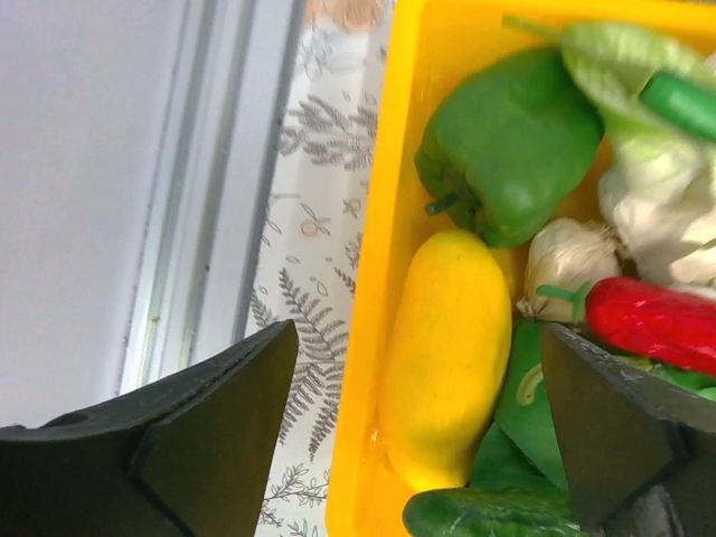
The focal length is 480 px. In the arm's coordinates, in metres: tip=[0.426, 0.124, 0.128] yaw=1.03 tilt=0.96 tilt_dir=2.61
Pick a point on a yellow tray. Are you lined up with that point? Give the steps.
Yellow tray: pixel (449, 36)
Where the gripper would land if lowered vertically: (418, 330)
Error right in the image ~ 0.014 m
Error up in the image ~ 0.127 m
Image right, in the arm's axes = (cos(yaw), sin(yaw)) = (cos(1.03), sin(1.03)) = (0.515, 0.857)
Image up, in the arm's axes = (-sin(yaw), cos(yaw)) = (-0.857, 0.515)
Move = error right * image right + error up * image up = 0.014 * (0.515, 0.857) + 0.127 * (-0.857, 0.515) = (-0.102, 0.077) m
New position = tip + move = (0.426, 0.124) + (-0.102, 0.077) = (0.324, 0.201) m
Length of the move = sqrt((-0.102)**2 + 0.077**2) = 0.128 m
Lined up (within 0.02 m)? 0.128 >= 0.02, so no
